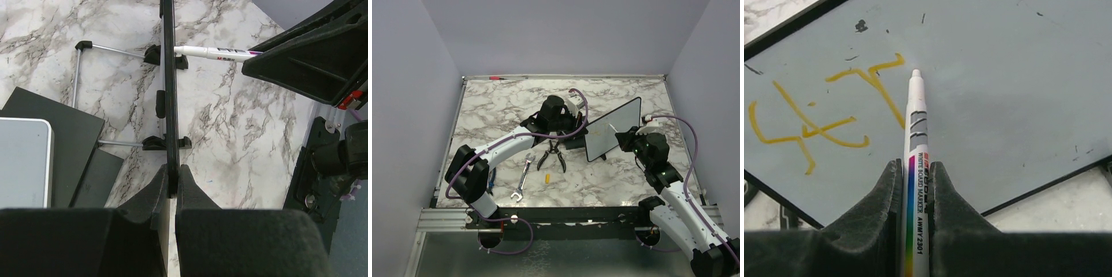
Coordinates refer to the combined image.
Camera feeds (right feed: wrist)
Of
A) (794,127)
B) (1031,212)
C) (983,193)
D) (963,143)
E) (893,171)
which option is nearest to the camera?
(893,171)

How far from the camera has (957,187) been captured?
259mm

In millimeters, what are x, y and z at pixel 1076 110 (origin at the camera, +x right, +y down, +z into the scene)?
(98, -19, 225)

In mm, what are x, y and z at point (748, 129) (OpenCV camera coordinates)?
(-100, -5, 196)

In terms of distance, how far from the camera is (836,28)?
165 millimetres

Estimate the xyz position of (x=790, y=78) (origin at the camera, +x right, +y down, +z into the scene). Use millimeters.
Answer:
(-71, -31, 180)

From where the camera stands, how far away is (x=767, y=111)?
191 millimetres

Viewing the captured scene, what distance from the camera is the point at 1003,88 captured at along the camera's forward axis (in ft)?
0.670

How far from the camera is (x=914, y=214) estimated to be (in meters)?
0.112

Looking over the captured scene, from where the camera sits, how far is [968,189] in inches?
10.33

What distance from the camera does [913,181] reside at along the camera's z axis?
5.00 inches

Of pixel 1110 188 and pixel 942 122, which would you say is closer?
pixel 942 122

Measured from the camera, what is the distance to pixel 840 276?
50 mm

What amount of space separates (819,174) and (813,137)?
0.031 meters

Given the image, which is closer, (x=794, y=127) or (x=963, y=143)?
(x=794, y=127)

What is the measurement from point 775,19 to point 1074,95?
0.465 metres

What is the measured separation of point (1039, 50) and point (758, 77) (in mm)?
150

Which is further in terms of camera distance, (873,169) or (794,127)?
(873,169)

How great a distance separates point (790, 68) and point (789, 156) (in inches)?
2.43

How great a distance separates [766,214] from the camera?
39.6cm

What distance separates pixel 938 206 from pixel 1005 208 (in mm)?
224

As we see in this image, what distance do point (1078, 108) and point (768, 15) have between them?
0.486 meters

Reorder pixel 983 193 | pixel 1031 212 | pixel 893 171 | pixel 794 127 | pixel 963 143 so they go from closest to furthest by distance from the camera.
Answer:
pixel 893 171 < pixel 794 127 < pixel 963 143 < pixel 983 193 < pixel 1031 212
